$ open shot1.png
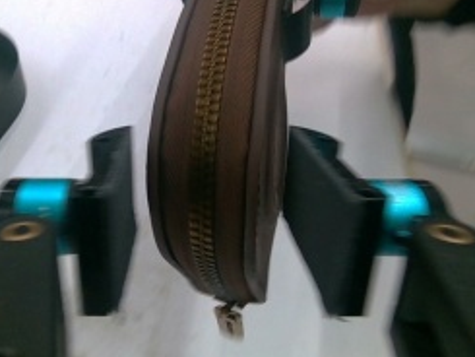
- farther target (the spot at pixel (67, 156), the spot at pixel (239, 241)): the spot at pixel (67, 156)
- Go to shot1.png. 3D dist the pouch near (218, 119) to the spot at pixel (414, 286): 4.6 centimeters
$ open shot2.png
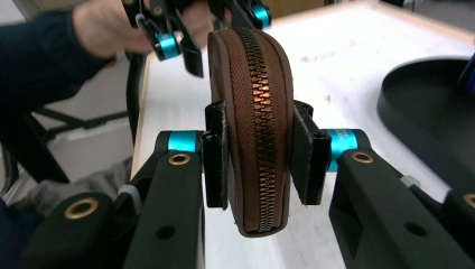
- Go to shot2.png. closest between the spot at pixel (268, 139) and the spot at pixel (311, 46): the spot at pixel (268, 139)
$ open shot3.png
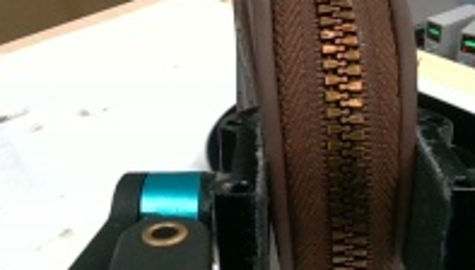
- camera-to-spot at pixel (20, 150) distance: 41.3 centimeters
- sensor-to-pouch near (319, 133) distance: 9.1 centimeters
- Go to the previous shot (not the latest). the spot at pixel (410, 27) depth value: 44.3 centimeters
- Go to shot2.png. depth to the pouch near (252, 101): 9.1 centimeters
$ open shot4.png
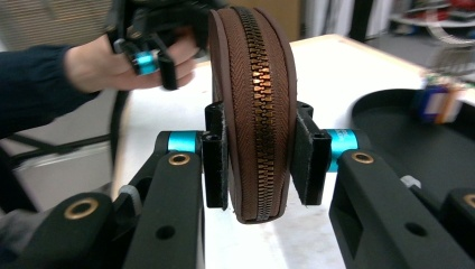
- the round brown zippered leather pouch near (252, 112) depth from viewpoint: 9.2 centimeters
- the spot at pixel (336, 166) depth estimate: 8.8 centimeters
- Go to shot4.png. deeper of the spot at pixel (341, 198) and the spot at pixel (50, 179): the spot at pixel (50, 179)
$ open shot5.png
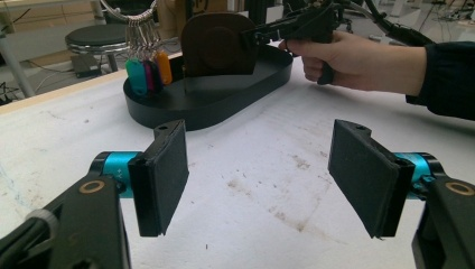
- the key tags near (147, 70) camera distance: 32.0 centimeters
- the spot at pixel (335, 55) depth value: 32.4 centimeters
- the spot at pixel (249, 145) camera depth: 27.0 centimeters
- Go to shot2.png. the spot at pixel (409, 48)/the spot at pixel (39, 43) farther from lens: the spot at pixel (409, 48)
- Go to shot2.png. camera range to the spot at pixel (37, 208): 36.0 centimeters
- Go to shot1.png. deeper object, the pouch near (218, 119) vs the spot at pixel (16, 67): the spot at pixel (16, 67)
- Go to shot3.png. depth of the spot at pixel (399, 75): 9.2 centimeters
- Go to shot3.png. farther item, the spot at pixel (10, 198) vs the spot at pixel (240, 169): the spot at pixel (10, 198)
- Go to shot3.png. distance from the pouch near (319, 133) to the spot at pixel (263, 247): 2.2 centimeters
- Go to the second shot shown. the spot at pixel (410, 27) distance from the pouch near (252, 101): 50.4 centimeters
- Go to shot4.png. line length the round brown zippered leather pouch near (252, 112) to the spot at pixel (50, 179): 163.8 centimeters
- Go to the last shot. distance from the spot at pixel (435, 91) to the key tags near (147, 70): 35.8 centimeters
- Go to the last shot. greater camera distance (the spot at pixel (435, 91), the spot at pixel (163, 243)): the spot at pixel (435, 91)
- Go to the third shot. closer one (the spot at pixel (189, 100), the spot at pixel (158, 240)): the spot at pixel (158, 240)
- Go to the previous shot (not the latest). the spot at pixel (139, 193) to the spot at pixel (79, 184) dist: 146.8 centimeters
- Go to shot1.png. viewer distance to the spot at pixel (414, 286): 7.8 centimeters
